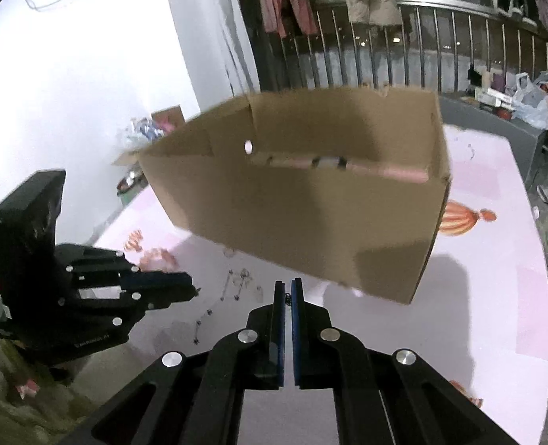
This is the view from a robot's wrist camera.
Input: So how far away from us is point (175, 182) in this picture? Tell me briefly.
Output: The range from the camera to point (175, 182) is 0.224 m.
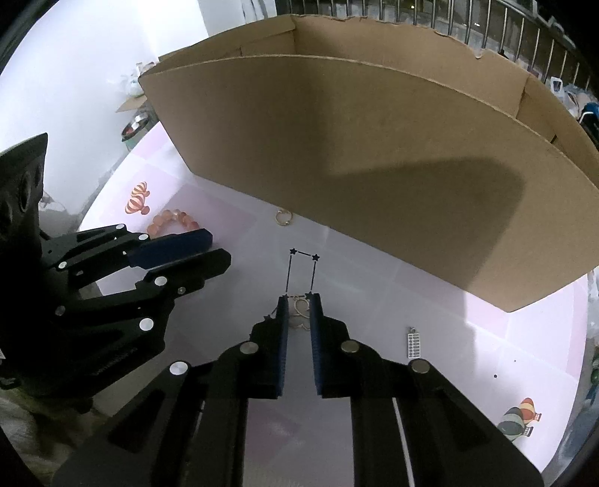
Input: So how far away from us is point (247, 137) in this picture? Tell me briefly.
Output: The range from the camera to point (247, 137) is 0.111 m.
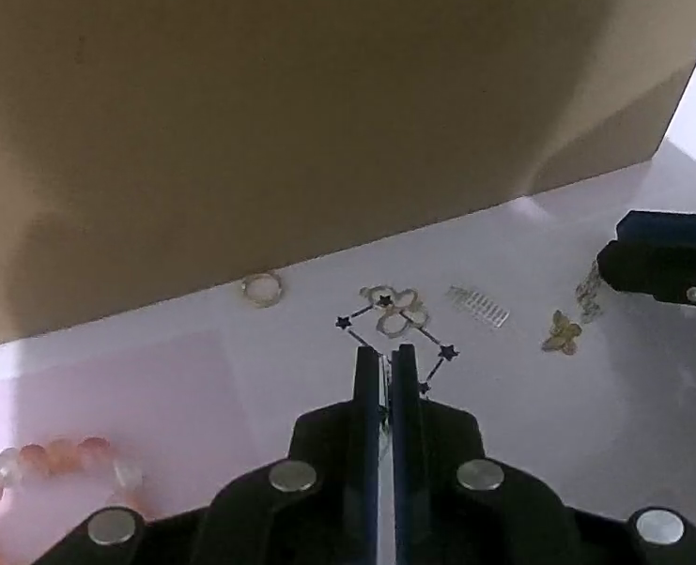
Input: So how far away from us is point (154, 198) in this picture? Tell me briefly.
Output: The range from the camera to point (154, 198) is 0.142 m.
